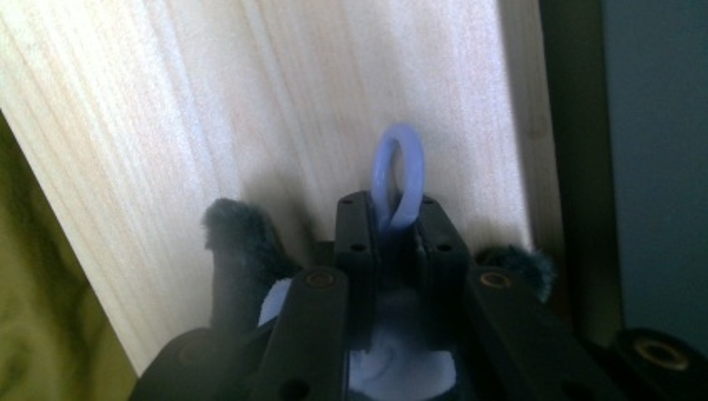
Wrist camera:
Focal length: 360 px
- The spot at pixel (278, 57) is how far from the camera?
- Approx. 9.6 cm
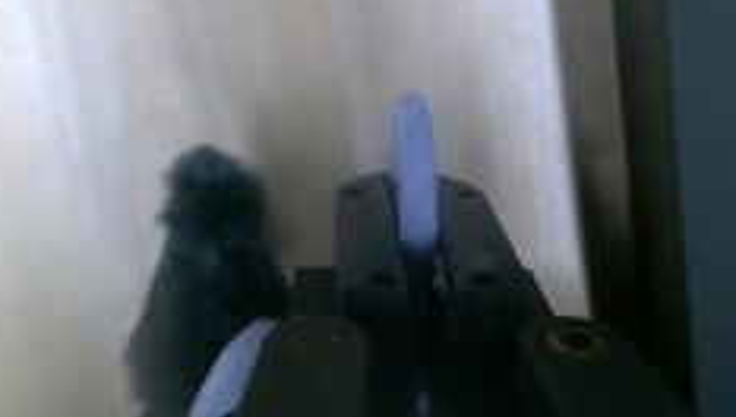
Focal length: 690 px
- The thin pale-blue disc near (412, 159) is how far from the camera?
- Approx. 9.2 cm
